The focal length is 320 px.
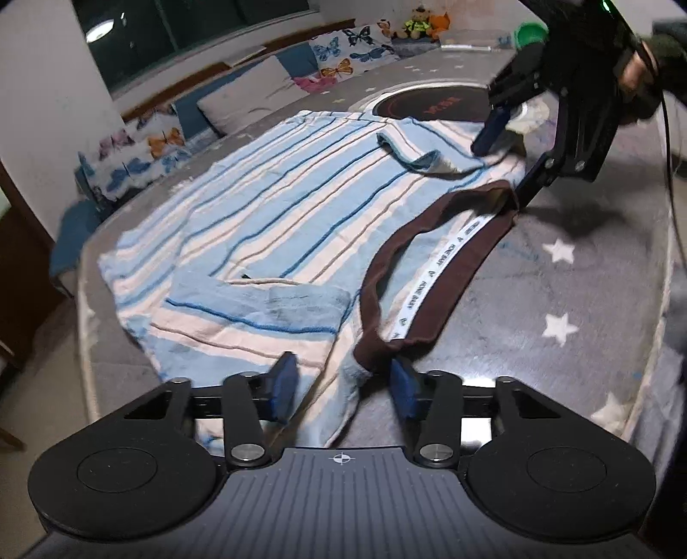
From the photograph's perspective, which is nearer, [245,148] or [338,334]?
[338,334]

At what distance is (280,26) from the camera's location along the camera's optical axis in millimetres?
2126

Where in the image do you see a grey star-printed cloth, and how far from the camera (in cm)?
(558, 293), 15.7 cm

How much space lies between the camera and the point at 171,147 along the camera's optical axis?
1.451 meters

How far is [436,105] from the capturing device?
0.407m

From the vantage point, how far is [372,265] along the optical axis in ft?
0.622

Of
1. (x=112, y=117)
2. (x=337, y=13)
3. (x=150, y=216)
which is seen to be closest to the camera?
(x=150, y=216)

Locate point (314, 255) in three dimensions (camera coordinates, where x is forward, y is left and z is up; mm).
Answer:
(225, 20, 19)

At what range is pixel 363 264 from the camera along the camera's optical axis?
20.5cm

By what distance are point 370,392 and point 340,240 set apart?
11.8cm

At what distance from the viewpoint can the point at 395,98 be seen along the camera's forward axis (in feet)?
1.528

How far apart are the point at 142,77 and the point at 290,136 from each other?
7.427 ft

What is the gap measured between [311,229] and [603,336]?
21.5 centimetres

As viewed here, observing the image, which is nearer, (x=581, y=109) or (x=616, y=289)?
(x=616, y=289)

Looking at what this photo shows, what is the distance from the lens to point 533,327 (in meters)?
0.148

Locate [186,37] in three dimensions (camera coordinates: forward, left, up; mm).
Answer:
(1835, 1290, 2018)

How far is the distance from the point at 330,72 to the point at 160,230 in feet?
6.528

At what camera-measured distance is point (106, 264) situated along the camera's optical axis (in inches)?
12.45
